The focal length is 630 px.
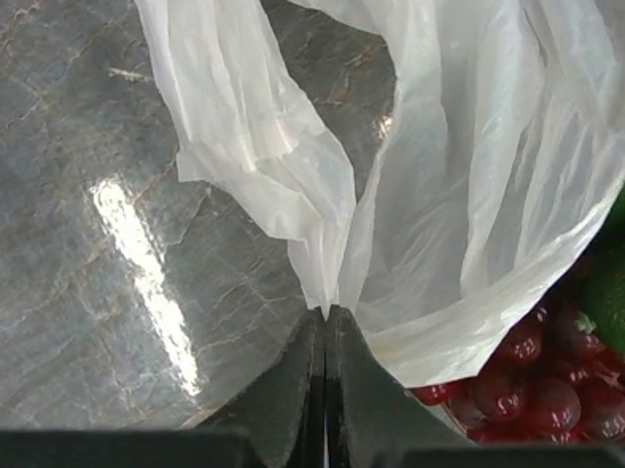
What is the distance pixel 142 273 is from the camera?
0.266 m

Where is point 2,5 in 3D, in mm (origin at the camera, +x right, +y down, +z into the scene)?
(-117, -86, 238)

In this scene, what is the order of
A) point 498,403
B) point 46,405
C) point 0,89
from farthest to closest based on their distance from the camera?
1. point 46,405
2. point 0,89
3. point 498,403

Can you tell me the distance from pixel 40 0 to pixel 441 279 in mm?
185

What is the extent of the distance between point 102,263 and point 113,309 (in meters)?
0.021

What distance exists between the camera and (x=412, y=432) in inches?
3.14

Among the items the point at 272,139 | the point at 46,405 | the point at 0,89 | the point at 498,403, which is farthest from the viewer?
the point at 46,405

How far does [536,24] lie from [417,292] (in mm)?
82

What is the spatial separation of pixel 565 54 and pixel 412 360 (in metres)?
0.095

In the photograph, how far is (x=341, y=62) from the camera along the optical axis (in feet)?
0.860

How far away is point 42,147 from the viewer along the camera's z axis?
25.0cm

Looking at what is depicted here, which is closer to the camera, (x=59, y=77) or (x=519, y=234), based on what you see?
(x=519, y=234)

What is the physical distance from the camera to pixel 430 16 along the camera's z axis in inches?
6.72

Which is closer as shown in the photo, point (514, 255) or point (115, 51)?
point (514, 255)

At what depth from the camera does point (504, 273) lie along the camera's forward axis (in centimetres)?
16.8

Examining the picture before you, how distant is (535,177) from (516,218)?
1.3 centimetres

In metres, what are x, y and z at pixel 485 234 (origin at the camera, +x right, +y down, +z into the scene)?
(0.048, 0.000, 0.171)

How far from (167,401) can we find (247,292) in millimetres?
61

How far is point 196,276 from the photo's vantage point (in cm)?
27.0

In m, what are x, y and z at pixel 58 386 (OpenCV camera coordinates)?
(-0.109, 0.065, 0.269)

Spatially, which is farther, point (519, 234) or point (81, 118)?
point (81, 118)

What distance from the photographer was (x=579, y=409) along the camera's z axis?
0.720ft

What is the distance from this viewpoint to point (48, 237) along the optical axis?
0.843ft
